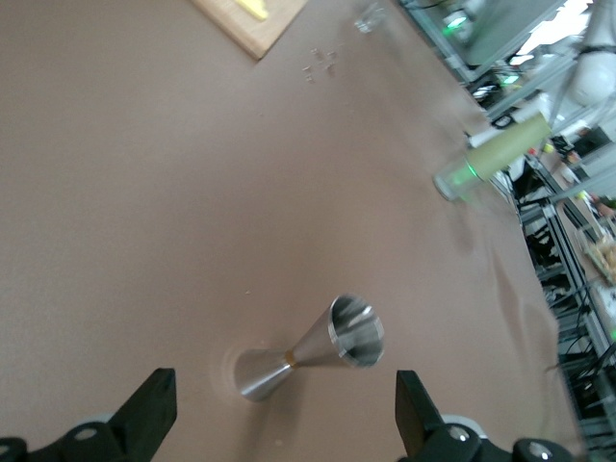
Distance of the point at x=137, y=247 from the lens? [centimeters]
28.7 cm or so.

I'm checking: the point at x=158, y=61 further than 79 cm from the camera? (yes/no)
no

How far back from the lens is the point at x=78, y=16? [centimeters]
35.4 cm, roughly.

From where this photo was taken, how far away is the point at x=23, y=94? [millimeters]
Looks like 281 mm.

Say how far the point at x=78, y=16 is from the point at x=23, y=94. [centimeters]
Around 12.5 cm, point to point.

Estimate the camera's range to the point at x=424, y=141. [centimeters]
That's 91.5 cm.

